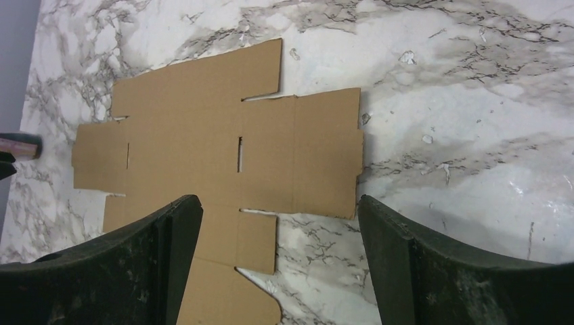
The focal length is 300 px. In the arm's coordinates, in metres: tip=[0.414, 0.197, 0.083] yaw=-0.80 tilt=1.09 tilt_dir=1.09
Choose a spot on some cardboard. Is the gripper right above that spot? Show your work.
Cardboard: at (264, 154)
Going straight down, the gripper lands at: (332, 201)
Gap right in the picture ≈ -0.057 m
Gap up in the picture ≈ 0.039 m
Picture right, in the arm's axes = (cos(yaw), sin(yaw)) = (cos(-0.80), sin(-0.80)) = (0.697, -0.717)
Picture up, in the arm's axes = (-sin(yaw), cos(yaw)) = (0.717, 0.697)
Move = gap right × picture right + gap up × picture up = -0.057 × (0.697, -0.717) + 0.039 × (0.717, 0.697) = (-0.012, 0.068) m
New position = tip + move = (0.414, 0.197) + (-0.012, 0.068) = (0.402, 0.265) m
Length of the move = √((-0.012)² + 0.068²) = 0.069 m
Lined up (within 0.02 m)? 0.069 ≥ 0.02, so no
